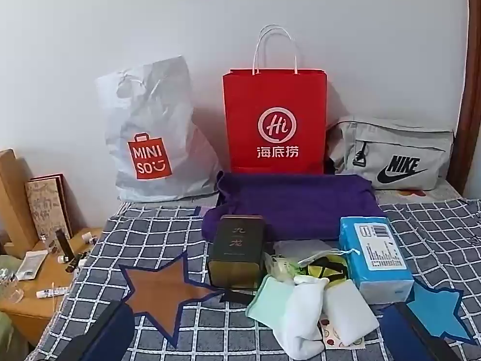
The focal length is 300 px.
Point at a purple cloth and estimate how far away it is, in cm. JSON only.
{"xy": [299, 207], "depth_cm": 64.6}
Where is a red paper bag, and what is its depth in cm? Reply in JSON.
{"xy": [275, 110], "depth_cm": 62.7}
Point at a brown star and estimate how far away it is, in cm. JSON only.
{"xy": [159, 294], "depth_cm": 44.8}
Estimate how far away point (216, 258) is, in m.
0.437
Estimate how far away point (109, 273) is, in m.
0.479
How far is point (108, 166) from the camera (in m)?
0.805
